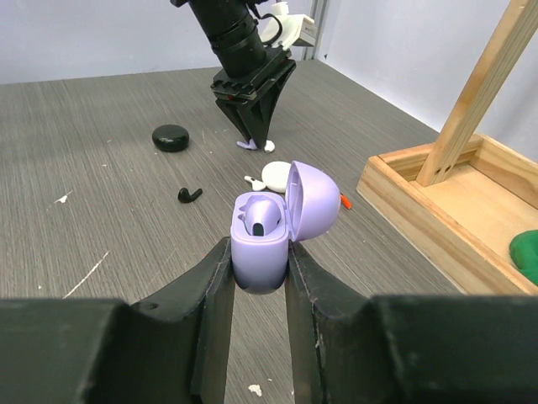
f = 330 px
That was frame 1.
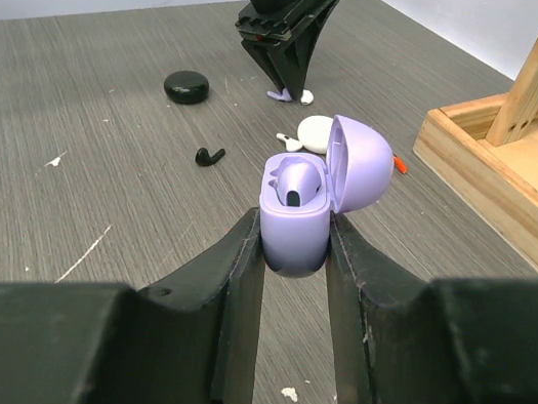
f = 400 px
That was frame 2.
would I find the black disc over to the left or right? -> left
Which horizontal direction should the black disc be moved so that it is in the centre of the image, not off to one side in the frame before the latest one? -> right
